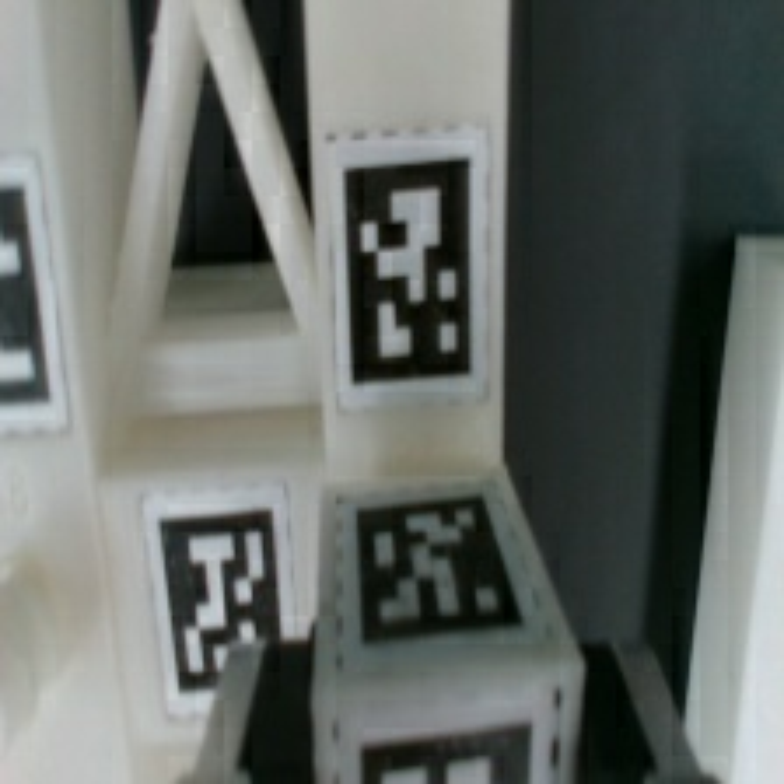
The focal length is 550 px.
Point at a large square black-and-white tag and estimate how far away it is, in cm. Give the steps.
Pixel: (222, 558)
Opposite edges: (155, 606), (290, 591)
Apparent size = √((290 - 155)² + (606 - 591)²) = 136 px
Physical size ≈ 2.5 cm
Depth = focal length · physical size / apparent size = 550 · 2.5 / 136 = 10.1 cm
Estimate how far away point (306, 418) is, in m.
0.103
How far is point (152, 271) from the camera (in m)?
0.103
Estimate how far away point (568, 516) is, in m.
0.207
